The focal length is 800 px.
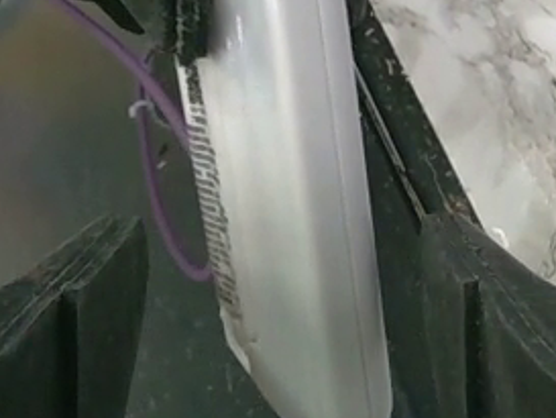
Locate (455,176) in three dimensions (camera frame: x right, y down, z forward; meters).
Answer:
(0.091, -0.017, 0.406)

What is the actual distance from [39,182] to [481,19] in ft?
1.318

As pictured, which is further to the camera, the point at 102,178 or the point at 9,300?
the point at 102,178

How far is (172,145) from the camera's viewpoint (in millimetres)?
555

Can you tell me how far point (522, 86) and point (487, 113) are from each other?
2.2cm

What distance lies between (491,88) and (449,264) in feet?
0.994

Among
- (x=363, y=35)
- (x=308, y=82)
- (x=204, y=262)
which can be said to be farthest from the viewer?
(x=204, y=262)

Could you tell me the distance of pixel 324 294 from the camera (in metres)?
0.133

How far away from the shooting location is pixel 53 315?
0.320ft

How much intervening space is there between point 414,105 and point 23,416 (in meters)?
0.367

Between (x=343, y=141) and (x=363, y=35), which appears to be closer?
(x=343, y=141)

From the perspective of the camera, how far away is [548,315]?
0.299 feet

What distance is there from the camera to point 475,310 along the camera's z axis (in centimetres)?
9.9

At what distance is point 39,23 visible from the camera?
71.2 centimetres

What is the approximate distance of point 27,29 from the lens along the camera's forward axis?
0.725 meters

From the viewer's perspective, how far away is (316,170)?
126 mm

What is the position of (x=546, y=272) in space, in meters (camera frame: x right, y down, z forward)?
(0.123, 0.029, 0.365)

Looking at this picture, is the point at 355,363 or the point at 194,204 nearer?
the point at 355,363

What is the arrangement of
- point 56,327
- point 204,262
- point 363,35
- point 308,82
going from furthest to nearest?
point 204,262 > point 363,35 > point 308,82 > point 56,327

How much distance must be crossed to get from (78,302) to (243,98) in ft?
0.136

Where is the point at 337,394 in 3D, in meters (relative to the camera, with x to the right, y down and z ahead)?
(0.010, 0.031, 0.140)

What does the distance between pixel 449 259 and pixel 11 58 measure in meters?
0.692

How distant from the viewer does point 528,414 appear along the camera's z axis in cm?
7.7
